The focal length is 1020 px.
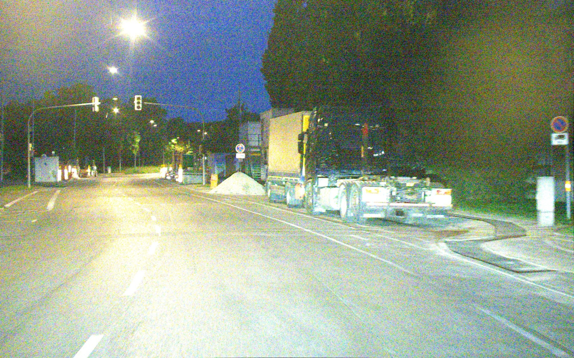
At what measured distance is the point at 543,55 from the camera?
127 feet

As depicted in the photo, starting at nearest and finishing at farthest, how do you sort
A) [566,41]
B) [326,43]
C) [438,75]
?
[566,41] < [438,75] < [326,43]

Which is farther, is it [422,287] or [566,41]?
[566,41]

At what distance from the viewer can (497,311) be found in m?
11.5

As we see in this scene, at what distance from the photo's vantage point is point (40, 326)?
10.3 meters

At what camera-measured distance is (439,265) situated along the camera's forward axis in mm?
17230

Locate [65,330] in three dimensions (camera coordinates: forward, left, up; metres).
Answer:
(9.98, 2.14, -1.51)

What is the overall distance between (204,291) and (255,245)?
26.5 ft

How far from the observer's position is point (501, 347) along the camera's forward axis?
907cm

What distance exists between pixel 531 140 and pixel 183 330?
27.9m

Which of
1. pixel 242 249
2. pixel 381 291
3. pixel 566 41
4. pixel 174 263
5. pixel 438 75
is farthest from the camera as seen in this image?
pixel 438 75

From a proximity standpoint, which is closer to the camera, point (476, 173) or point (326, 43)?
point (476, 173)

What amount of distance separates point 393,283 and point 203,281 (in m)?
2.66

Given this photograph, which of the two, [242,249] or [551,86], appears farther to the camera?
[551,86]

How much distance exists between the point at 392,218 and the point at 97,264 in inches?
489

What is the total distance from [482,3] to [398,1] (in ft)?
45.3

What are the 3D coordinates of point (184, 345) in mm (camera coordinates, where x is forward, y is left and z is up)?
(8962, 880, -1486)

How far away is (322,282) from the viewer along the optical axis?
1429 centimetres

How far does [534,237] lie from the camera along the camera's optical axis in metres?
23.6

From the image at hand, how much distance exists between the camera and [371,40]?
50.0m

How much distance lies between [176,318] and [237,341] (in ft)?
5.13

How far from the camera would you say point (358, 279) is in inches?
580

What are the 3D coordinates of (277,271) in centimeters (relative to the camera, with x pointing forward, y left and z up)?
(1580, 12, -147)
